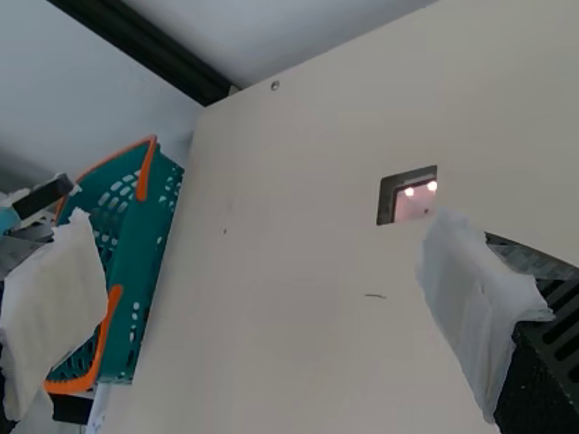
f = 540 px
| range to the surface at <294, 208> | 60.0 cm |
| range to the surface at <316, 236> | 56.1 cm |
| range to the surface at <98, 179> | 93.9 cm |
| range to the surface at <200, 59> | 79.0 cm |
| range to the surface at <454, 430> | 39.0 cm |
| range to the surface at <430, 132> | 50.7 cm |
